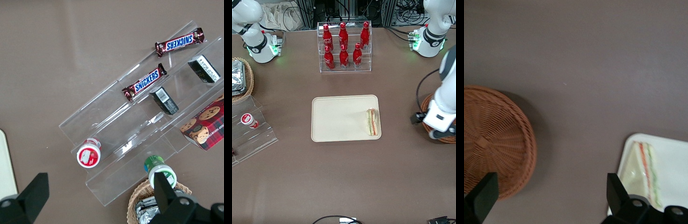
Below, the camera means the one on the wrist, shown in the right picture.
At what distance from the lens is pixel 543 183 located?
49.8 cm

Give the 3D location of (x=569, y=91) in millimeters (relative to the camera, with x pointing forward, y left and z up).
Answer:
(452, 15, 49)

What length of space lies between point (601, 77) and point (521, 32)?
215 millimetres

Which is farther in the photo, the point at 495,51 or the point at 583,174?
the point at 583,174

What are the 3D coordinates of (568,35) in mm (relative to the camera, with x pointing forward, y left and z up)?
(430, 18, 176)

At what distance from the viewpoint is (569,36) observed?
43.1 cm

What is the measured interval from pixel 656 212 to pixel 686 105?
416 mm

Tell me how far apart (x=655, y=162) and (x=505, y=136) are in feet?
1.25

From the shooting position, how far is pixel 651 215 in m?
0.10

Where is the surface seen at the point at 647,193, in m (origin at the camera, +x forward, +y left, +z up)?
(0.439, -0.168, -0.191)

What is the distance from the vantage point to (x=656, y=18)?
1.378ft

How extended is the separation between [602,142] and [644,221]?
0.38 meters

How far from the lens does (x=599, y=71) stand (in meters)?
0.44

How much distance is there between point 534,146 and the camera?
41.9 cm

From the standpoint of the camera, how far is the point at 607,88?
44.8 centimetres

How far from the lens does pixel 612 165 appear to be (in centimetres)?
48.3

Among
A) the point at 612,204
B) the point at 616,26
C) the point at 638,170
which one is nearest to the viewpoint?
the point at 612,204

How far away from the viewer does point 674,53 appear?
431 mm

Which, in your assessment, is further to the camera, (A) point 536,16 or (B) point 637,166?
(B) point 637,166

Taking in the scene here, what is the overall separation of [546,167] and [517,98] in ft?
0.64

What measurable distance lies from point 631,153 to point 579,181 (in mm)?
155

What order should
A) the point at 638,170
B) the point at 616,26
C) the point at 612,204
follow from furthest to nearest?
the point at 638,170 → the point at 616,26 → the point at 612,204

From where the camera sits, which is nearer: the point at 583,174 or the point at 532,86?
the point at 532,86
